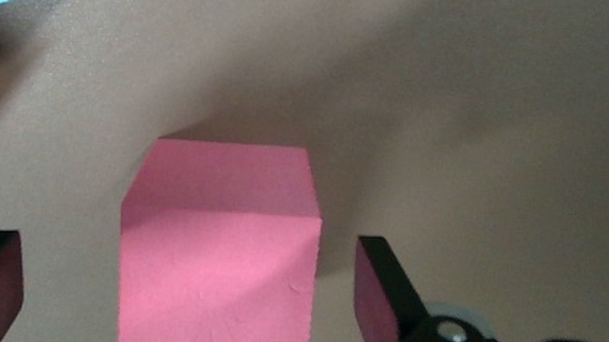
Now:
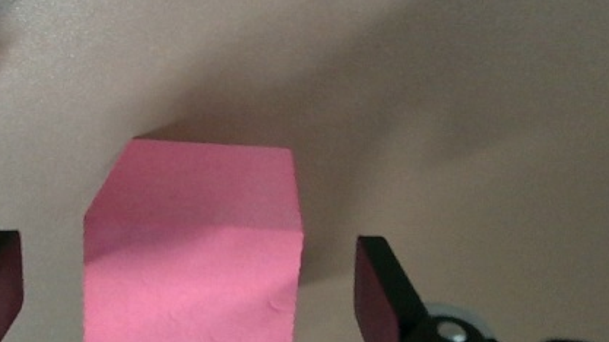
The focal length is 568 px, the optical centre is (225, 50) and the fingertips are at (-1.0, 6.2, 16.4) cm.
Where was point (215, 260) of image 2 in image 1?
[240, 245]
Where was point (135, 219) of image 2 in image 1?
[163, 211]
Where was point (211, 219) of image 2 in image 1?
[235, 209]
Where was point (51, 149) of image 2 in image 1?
[82, 148]
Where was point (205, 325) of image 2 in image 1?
[230, 305]
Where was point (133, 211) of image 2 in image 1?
[161, 204]
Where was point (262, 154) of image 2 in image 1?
[279, 152]
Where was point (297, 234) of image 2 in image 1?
[315, 220]
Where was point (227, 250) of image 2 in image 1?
[250, 236]
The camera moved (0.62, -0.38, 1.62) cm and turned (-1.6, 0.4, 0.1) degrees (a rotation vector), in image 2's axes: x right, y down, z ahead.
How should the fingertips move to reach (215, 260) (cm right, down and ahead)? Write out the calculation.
Match in image 1: (240, 245)
Lens distortion: small
Without the rotation = (240, 245) rotated by (1.6, -0.4, -0.1) degrees = (236, 227)
Parallax in y = 227 − 260 = -33 px
Pixels from centre = 227 − 50 = 177 px
Depth = (focal length × move down − pixels from centre × move ahead) ÷ parallax = (568 × (-0.38) − 177 × 1.62) ÷ (-33) = (-215.84 − 286.74) ÷ (-33) = -502.58 ÷ (-33) = 15.2 cm
Right of the camera = (x − centre x) × depth ÷ focal length = (215 − 225) × 15.2 ÷ 568 = -0.3 cm
Down from the camera = (y − centre y) × depth ÷ focal length = (260 − 50) × 15.2 ÷ 568 = 5.6 cm
From the fingertips = (right, down, depth) − fingertips = (-0.3, 5.6, 15.2) − (-1.0, 6.2, 16.4) = (0.7, -0.6, -1.2) cm
Between the fingers? yes
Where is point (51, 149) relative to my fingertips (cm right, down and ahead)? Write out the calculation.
Match in image 1: (82, 148)
Lens distortion: small
Without the rotation = (82, 148) rotated by (1.6, -0.4, -0.1) degrees = (79, 132)
Parallax in x = 79 − 51 = 28 px
Pixels from centre = 79 − 225 = -146 px
Depth = (focal length × move right − pixels from centre × move ahead) ÷ parallax = (568 × 0.62 − (-146) × 1.62) ÷ 28 = (352.16 − (-236.52)) ÷ 28 = 588.68 ÷ 28 = 21.0 cm
Right of the camera = (x − centre x) × depth ÷ focal length = (51 − 225) × 21.0 ÷ 568 = -6.4 cm
Down from the camera = (y − centre y) × depth ÷ focal length = (149 − 50) × 21.0 ÷ 568 = 3.7 cm
From the fingertips = (right, down, depth) − fingertips = (-6.4, 3.7, 21.0) − (-1.0, 6.2, 16.4) = (-5.4, -2.5, 4.6) cm
Between the fingers? no
